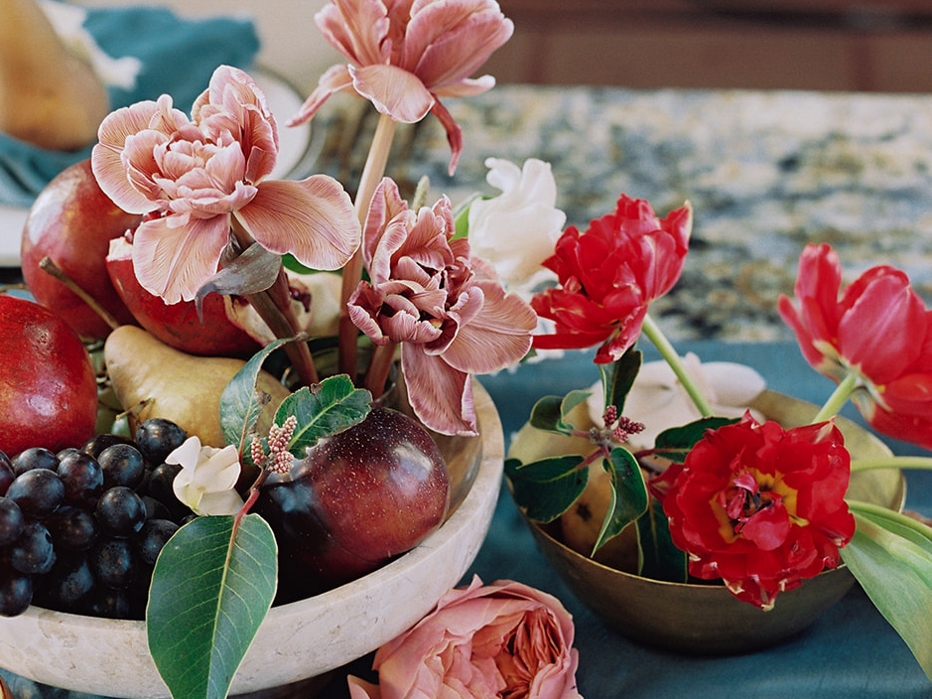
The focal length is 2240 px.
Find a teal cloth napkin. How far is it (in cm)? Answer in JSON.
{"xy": [117, 36], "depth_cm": 137.3}
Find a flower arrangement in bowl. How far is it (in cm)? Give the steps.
Position in the image: (212, 422)
Edge pixels: (22, 670), (505, 22)
Size in the image = sqrt((505 - 22)**2 + (670 - 22)**2) = 808 px
Physical size ~ 28.6 cm
Distance = focal length * physical size / size in the image = 2240 * 28.6 / 808 = 79.3 cm
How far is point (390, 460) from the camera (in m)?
0.796
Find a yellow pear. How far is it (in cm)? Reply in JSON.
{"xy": [33, 70], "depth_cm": 123.0}
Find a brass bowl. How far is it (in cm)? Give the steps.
Position in the image: (715, 600)
Edge pixels: (609, 626), (902, 483)
Size in the image = sqrt((902 - 609)**2 + (626 - 483)**2) = 326 px
Physical size ~ 12.6 cm
Distance = focal length * physical size / size in the image = 2240 * 12.6 / 326 = 86.6 cm
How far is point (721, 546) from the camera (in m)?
0.803
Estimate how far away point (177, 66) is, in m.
1.341
